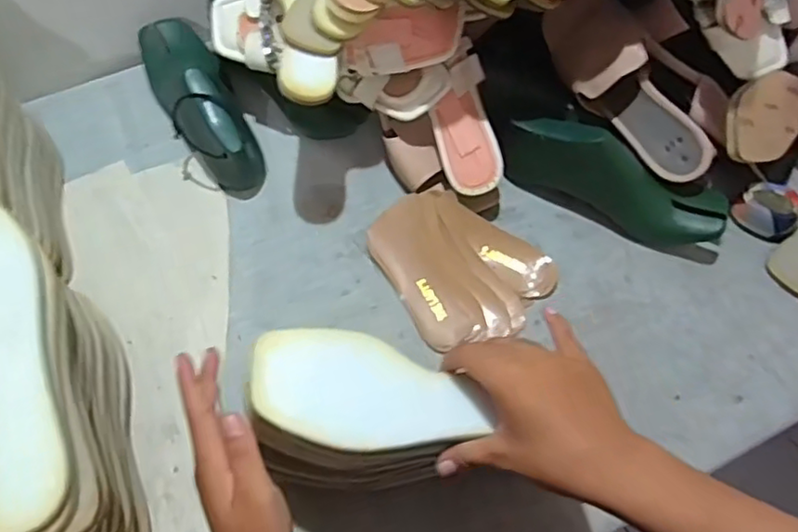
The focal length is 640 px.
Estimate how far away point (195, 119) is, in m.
0.69
